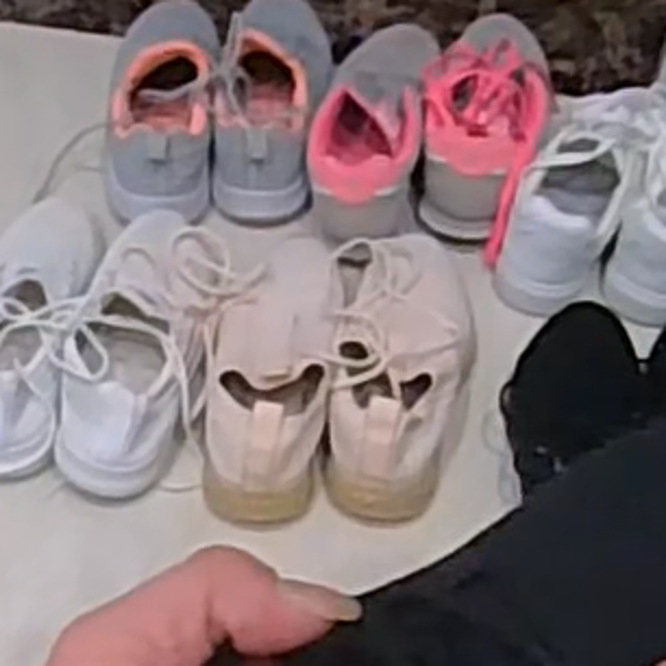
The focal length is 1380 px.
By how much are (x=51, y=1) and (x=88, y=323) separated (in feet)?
1.42

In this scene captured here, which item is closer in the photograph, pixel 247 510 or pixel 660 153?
pixel 247 510

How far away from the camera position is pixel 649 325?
1046 millimetres

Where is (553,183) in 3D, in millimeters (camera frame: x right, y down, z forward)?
(181, -122, 1139)

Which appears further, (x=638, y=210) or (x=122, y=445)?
(x=638, y=210)

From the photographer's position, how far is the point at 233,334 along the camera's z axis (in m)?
1.00

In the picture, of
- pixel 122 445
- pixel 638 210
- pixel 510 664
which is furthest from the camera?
pixel 638 210

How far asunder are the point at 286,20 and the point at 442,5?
148 mm

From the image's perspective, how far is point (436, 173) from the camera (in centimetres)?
108.0

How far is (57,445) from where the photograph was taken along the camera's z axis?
37.55 inches

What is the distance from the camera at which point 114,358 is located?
0.98 m

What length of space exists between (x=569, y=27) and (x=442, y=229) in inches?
10.91

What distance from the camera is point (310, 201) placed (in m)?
1.10

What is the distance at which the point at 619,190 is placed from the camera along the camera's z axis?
1.06 metres

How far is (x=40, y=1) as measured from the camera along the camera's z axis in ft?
4.15

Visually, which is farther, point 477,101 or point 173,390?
point 477,101

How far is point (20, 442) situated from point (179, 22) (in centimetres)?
44.2

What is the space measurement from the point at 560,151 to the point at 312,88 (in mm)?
211

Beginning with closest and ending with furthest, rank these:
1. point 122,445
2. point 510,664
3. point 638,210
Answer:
point 510,664
point 122,445
point 638,210

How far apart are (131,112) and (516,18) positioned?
379 mm

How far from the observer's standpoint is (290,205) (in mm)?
1109

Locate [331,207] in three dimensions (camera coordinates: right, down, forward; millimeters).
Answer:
(-1, -98, 1085)

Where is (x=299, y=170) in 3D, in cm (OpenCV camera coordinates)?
(-2.7, -12.8, 109.9)
